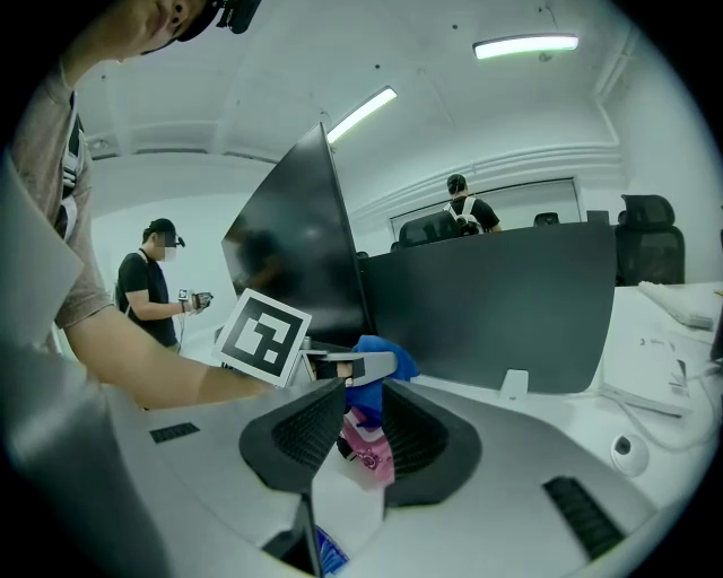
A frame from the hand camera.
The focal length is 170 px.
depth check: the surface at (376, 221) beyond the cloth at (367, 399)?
Yes
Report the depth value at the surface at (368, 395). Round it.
Approx. 18 cm
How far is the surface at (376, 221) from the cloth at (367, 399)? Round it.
Approx. 404 cm
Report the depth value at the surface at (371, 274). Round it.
Approx. 32 cm
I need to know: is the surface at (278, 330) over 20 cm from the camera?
No
